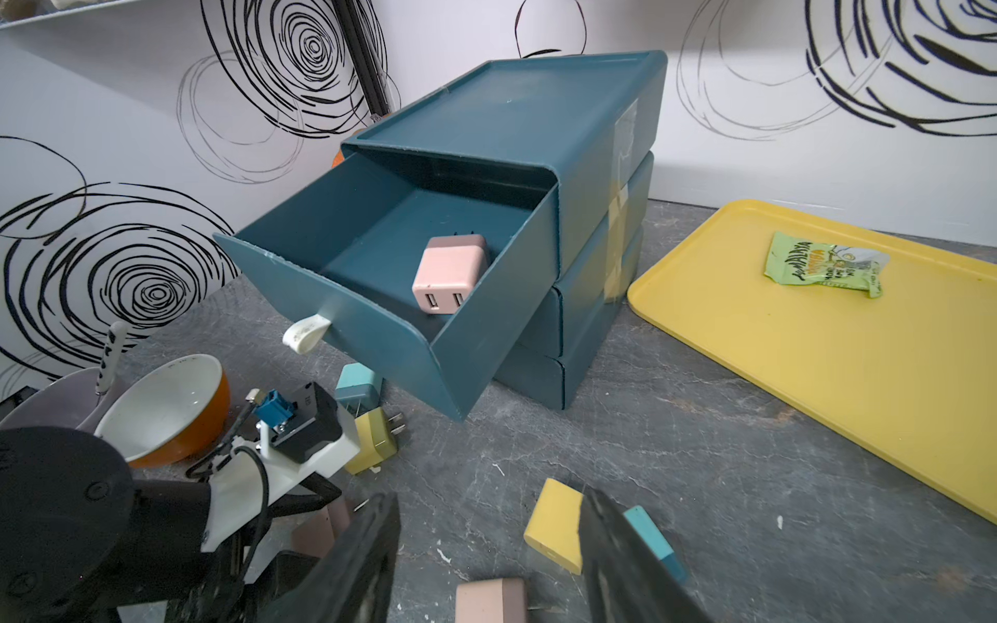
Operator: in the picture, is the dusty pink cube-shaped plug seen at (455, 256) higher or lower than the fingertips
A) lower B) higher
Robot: B
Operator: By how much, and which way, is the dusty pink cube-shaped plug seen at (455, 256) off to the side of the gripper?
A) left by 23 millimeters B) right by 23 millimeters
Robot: A
